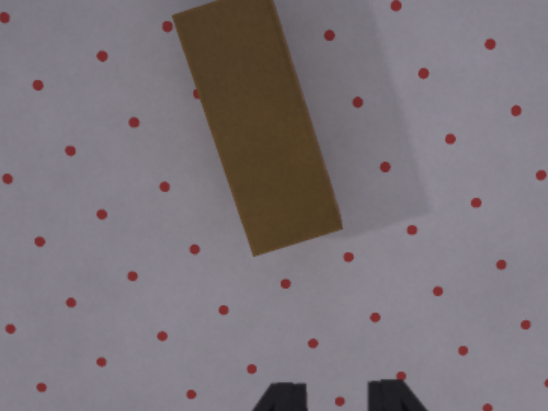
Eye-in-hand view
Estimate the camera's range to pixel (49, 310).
10.7 inches

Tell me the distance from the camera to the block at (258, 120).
8.8 inches

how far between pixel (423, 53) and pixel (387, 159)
1.5 inches

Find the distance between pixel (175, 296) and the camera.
10.5 inches

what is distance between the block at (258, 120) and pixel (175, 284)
3.0 inches

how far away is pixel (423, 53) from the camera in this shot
9.7 inches

